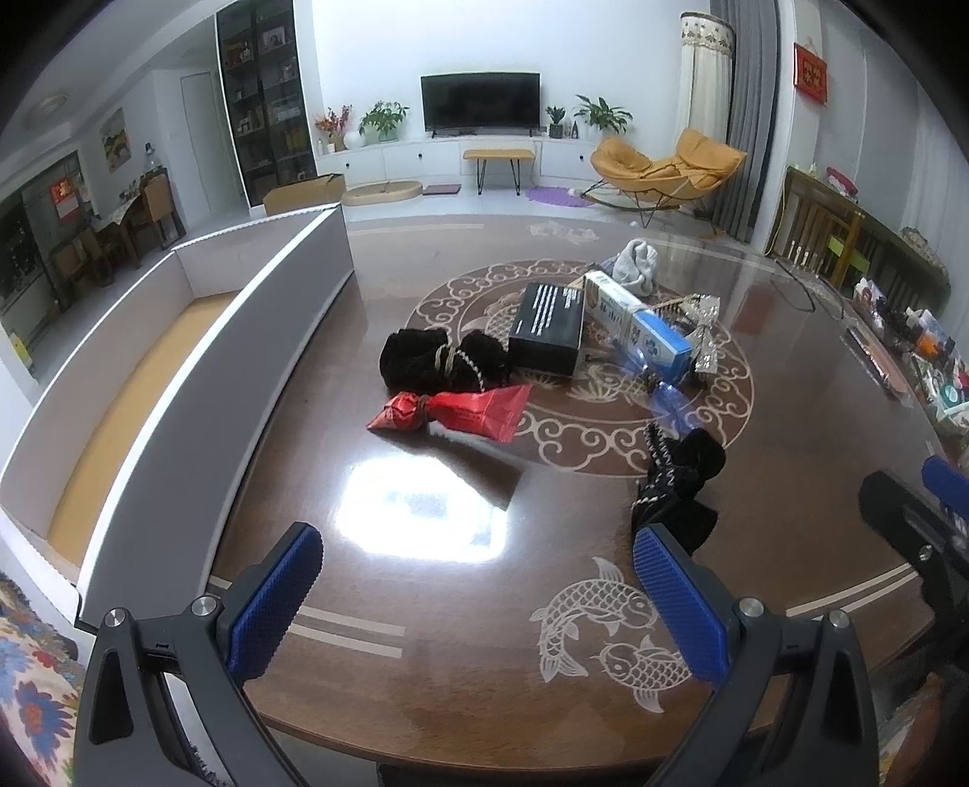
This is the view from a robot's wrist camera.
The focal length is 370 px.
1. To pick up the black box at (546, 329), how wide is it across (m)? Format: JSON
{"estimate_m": 0.061}
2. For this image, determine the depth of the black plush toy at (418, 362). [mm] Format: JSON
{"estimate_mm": 306}
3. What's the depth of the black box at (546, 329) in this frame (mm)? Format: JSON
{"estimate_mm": 321}
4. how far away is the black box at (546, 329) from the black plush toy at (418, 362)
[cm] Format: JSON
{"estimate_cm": 11.6}
